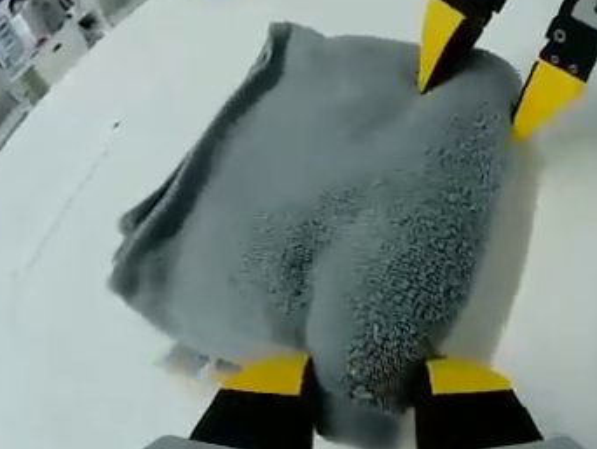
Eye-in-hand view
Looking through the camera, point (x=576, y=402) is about 0.094 m away.
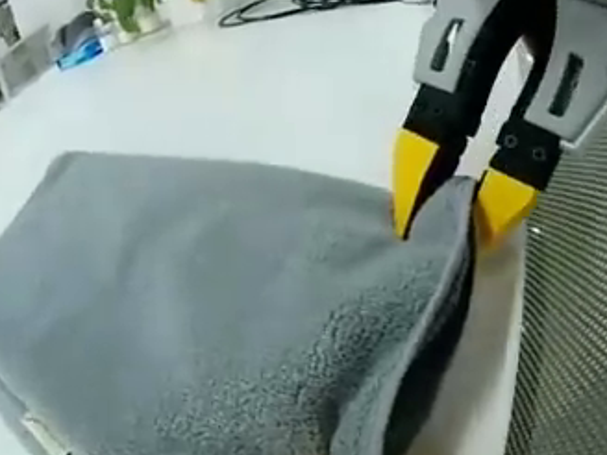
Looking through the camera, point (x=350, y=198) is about 0.195 m away.
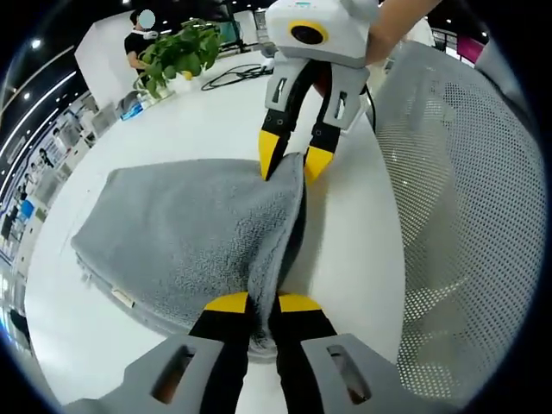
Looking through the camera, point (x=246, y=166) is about 0.192 m away.
